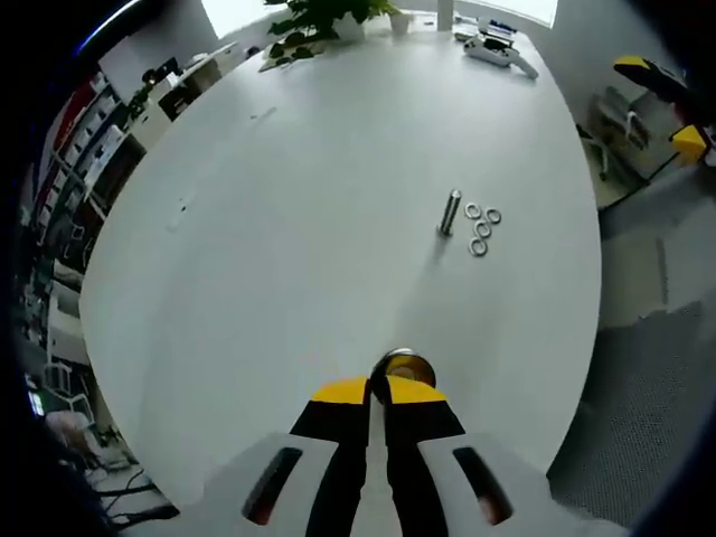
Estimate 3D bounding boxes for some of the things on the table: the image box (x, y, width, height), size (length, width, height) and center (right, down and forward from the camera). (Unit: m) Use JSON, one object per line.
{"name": "silver metal bolt", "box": [437, 189, 25, 48], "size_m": [0.012, 0.011, 0.060], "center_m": [0.078, -0.044, 0.191]}

